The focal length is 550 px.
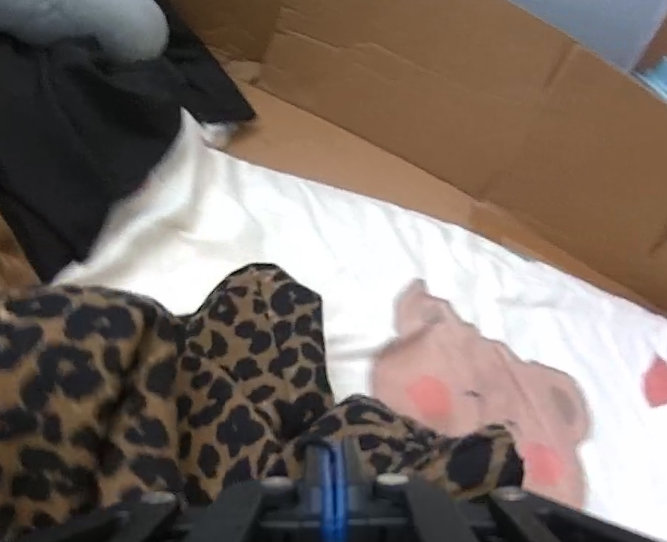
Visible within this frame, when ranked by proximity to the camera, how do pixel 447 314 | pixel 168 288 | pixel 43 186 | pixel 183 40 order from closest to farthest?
pixel 43 186
pixel 168 288
pixel 447 314
pixel 183 40

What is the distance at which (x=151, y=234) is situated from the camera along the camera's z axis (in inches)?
15.58

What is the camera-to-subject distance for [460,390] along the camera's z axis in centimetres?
40.3

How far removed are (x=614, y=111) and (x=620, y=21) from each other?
109 millimetres

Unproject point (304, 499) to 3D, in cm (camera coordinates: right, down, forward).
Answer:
(-0.6, 4.5, 10.1)

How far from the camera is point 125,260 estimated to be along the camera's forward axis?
0.376 metres

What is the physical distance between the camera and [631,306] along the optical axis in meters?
0.561

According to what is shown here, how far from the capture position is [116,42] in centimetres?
38.4

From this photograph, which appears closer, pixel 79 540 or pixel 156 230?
pixel 79 540

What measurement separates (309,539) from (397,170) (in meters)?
0.550

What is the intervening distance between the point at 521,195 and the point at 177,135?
38.9cm

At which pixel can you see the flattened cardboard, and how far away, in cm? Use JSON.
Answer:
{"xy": [480, 100], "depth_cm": 55.3}

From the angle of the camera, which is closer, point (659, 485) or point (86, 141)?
point (86, 141)

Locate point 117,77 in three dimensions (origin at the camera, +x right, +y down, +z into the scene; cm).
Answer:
(-16.0, -14.7, 36.6)

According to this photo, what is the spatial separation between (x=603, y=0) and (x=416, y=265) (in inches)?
13.98

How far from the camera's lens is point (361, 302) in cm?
43.2

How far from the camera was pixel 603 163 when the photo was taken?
1.750ft

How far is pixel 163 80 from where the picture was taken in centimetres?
38.8

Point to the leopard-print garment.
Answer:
(51, 396)

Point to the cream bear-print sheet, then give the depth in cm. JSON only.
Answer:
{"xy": [480, 278], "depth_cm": 50.1}
